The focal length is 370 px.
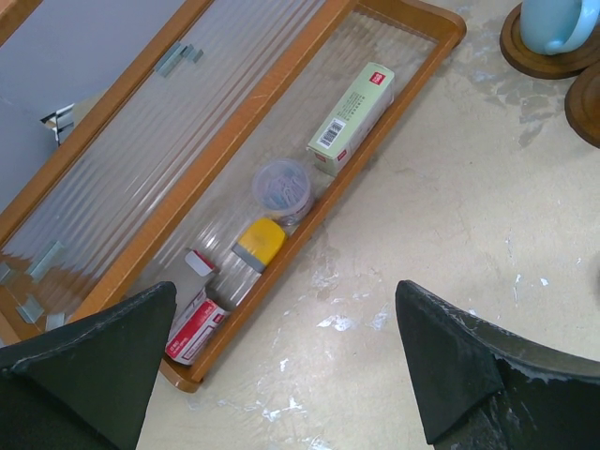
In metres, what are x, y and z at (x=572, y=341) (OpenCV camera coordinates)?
(0.236, 0.100, 0.318)

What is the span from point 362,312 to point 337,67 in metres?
0.306

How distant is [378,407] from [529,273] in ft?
0.626

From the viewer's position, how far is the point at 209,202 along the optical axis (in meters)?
0.449

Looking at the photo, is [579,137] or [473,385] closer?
[473,385]

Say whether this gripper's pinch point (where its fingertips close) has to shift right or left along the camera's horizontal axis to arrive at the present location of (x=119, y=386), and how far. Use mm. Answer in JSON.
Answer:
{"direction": "left", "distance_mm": 44}

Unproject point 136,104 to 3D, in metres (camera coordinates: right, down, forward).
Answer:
(-0.146, -0.107, 0.315)

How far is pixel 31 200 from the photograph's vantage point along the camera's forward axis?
0.305 metres

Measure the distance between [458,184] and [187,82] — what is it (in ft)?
0.931

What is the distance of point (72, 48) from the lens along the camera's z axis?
1.627ft

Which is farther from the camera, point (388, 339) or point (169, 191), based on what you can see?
point (388, 339)

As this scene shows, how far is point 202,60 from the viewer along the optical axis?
312 millimetres

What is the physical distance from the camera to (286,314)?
38.7cm

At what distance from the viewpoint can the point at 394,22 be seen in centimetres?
45.4

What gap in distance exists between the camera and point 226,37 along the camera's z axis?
313 mm

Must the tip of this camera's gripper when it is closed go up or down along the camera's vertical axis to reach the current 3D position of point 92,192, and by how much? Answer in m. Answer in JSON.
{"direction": "up", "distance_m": 0.054}

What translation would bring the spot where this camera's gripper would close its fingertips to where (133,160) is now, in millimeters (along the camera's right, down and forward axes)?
(-133, -80, 151)

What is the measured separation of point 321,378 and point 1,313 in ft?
0.888

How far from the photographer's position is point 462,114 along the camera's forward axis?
0.404 meters

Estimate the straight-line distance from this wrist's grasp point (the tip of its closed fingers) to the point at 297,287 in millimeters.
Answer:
247

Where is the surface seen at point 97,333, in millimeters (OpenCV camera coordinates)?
(-52, 27, 91)

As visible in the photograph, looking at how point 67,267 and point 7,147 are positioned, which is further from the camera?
point 7,147

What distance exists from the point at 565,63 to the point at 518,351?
43.3cm

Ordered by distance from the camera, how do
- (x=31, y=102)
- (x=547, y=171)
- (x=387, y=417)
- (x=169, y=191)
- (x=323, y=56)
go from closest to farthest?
(x=169, y=191), (x=387, y=417), (x=547, y=171), (x=323, y=56), (x=31, y=102)

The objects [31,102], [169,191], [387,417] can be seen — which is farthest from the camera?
[31,102]

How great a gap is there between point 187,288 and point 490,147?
1.198 ft

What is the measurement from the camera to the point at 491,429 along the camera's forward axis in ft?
0.244
